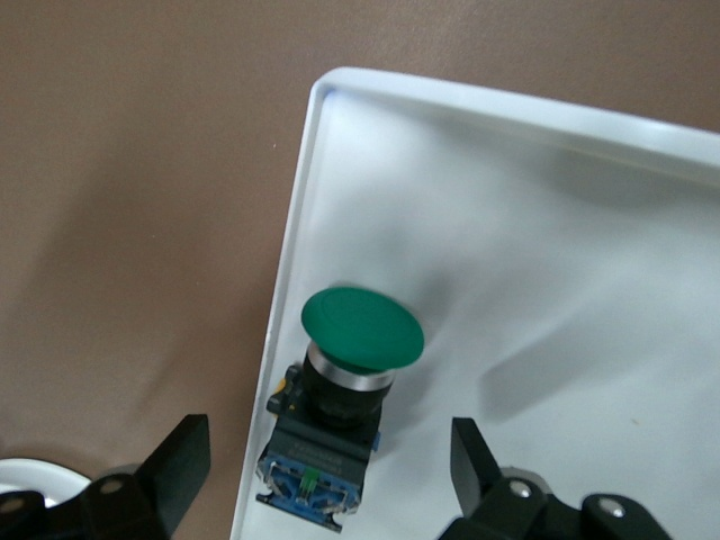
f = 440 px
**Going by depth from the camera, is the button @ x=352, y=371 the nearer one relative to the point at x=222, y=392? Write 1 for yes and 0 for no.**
1

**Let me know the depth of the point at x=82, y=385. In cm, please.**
around 28.5 cm

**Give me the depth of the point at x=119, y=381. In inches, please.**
around 11.0 in

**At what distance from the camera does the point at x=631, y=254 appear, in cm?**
around 17.1 cm

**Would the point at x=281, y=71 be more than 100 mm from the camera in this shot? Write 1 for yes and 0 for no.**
1

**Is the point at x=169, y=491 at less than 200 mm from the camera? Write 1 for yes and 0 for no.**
1

